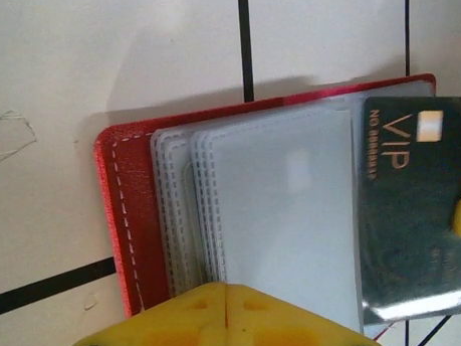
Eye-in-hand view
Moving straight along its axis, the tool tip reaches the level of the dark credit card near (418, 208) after 2 inches.
